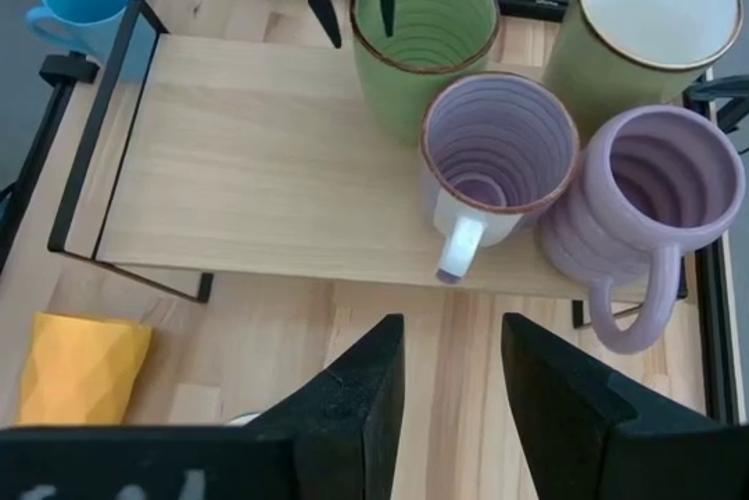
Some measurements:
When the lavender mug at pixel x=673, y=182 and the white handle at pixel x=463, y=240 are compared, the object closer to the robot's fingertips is the white handle.
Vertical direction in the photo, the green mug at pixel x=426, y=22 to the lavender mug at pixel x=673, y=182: down.
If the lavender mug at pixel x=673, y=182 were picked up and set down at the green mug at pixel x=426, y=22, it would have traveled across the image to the left.
